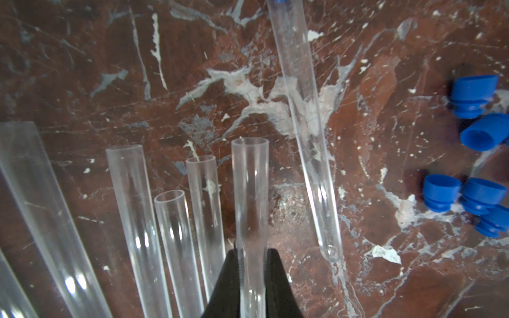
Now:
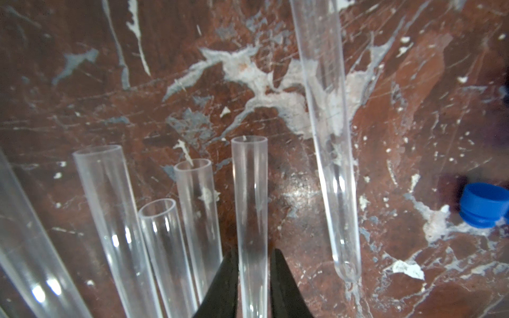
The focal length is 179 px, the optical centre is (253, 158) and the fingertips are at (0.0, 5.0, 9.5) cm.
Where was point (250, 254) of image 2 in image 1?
[248, 239]
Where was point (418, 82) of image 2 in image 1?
[378, 93]
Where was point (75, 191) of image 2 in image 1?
[100, 184]
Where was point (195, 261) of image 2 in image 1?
[199, 246]
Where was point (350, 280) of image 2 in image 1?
[335, 265]
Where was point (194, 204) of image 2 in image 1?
[200, 194]
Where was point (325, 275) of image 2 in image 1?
[313, 260]
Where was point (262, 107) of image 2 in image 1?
[255, 113]
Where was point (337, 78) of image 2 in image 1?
[312, 91]
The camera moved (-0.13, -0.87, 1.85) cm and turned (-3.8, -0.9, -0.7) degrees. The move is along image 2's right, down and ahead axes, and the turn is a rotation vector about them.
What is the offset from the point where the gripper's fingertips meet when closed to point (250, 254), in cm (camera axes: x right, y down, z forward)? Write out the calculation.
Same point in image 1: (248, 239)
Lens distortion: small
With the camera's turn undone = (248, 239) rotated by (3.8, 0.9, 0.7) degrees = (250, 225)
Shift in y = 225 - 254 = -29 px
Pixels from centre = 225 - 158 = 67 px
Depth = (focal length * move down - pixels from centre * move ahead) / shift = (179 * (-0.87) - 67 * 1.85) / (-29) = (-155.73 - 123.95) / (-29) = -279.68 / (-29) = 9.6 cm
Right of the camera ~ -0.2 cm
Down from the camera ~ 4.9 cm
Offset = (right, down, depth) - fingertips = (-0.2, 4.9, 9.6) - (0.0, 5.0, 9.5) = (-0.2, -0.1, 0.1) cm
Between the fingers? yes
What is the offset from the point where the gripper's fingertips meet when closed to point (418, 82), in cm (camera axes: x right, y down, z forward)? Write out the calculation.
Same point in image 1: (378, 93)
Lens distortion: small
With the camera's turn undone = (378, 93) rotated by (3.8, 0.9, 0.7) degrees = (387, 80)
Shift in x = 387 - 418 = -31 px
Pixels from centre = 387 - 253 = 134 px
Depth = (focal length * move right - pixels from centre * move ahead) / shift = (179 * (-0.13) - 134 * 1.85) / (-31) = (-23.27 - 247.9) / (-31) = -271.17 / (-31) = 8.7 cm
Right of the camera ~ 8.1 cm
Down from the camera ~ -3.5 cm
Offset = (right, down, depth) - fingertips = (8.1, -3.5, 8.7) - (0.0, 5.0, 9.5) = (8.1, -8.5, -0.8) cm
Between the fingers? no
